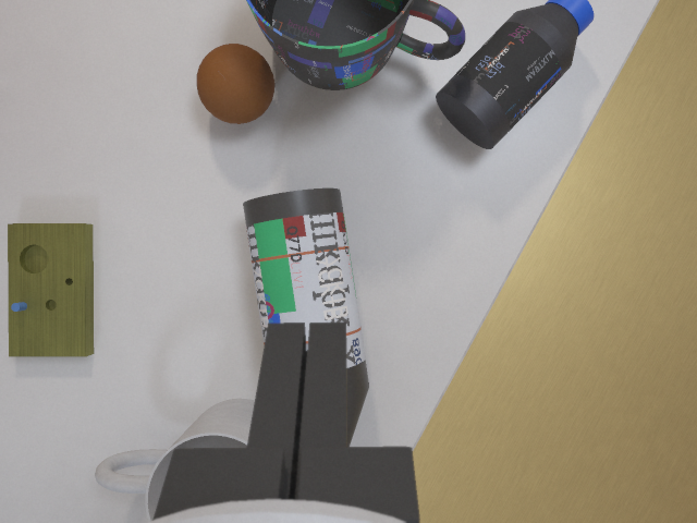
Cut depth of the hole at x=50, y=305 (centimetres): 0.4 cm
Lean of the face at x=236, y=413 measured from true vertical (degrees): 0°
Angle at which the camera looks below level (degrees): 89°
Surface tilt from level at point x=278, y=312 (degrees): 31°
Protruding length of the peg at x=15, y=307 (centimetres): 0.9 cm
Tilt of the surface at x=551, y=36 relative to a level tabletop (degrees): 7°
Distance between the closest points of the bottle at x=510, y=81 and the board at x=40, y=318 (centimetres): 24.9 cm
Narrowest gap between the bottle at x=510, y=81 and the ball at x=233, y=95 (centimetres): 10.5 cm
